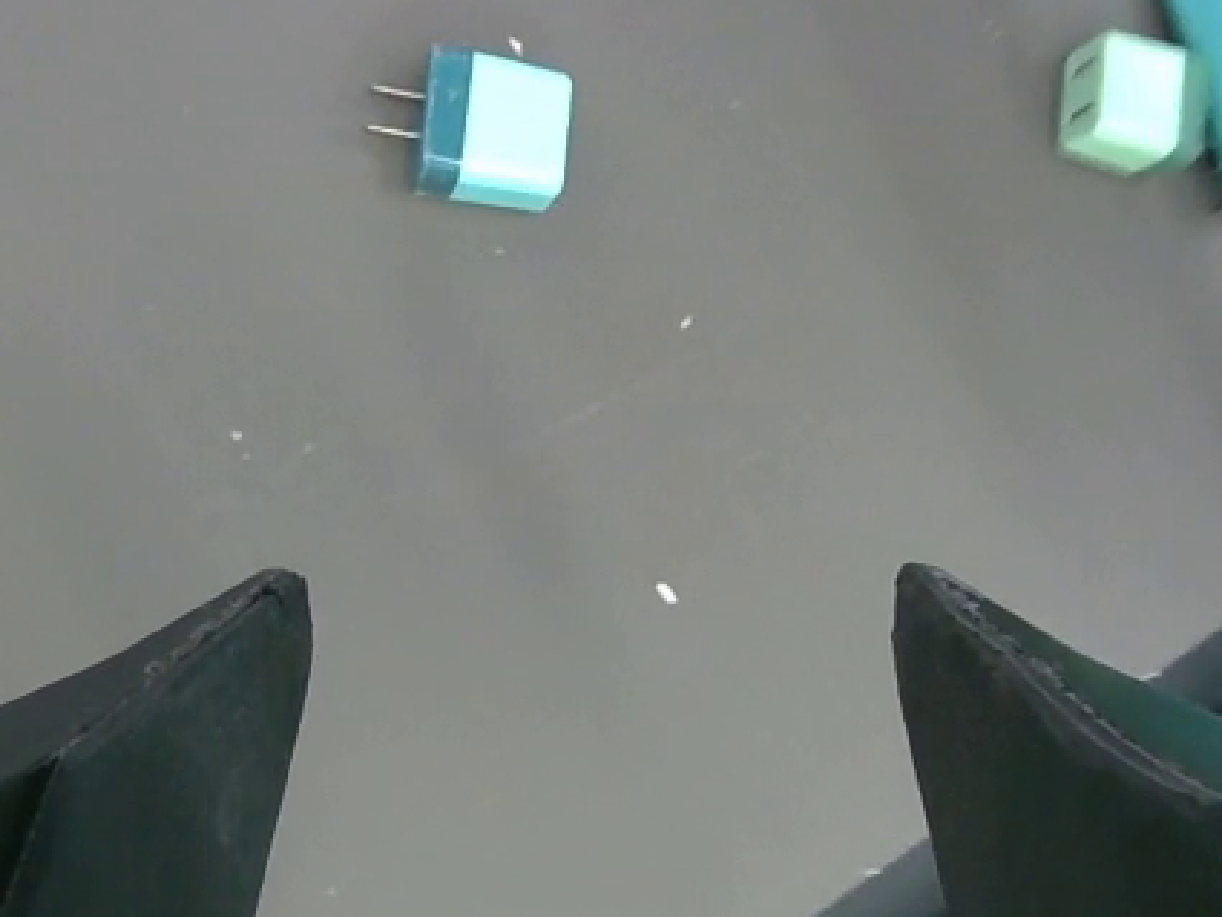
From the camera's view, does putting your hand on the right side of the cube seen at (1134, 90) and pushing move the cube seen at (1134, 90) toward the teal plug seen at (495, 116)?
yes
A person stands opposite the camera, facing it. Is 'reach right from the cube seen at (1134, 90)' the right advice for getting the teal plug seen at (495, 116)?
yes
